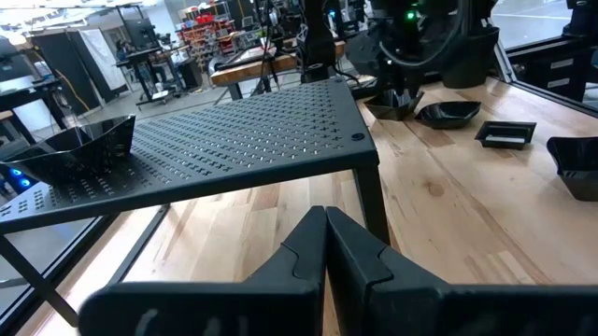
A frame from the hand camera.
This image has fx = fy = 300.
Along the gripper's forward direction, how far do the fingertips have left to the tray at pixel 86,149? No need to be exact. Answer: 15 centimeters more.
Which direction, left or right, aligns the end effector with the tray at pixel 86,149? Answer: Going by the photo, left.
